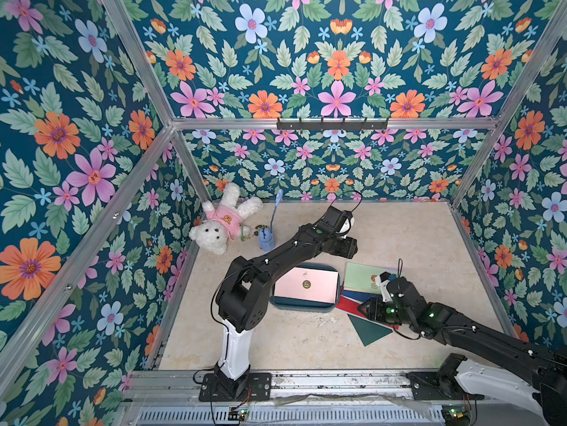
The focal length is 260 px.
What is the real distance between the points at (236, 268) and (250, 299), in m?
0.07
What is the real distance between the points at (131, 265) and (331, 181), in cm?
80.5
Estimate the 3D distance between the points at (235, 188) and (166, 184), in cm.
25.8
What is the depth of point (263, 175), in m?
1.15
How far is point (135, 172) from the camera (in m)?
0.77
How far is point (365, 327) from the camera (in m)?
0.87
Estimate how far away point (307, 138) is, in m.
1.01
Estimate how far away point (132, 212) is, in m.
0.79
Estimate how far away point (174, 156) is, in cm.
101.2
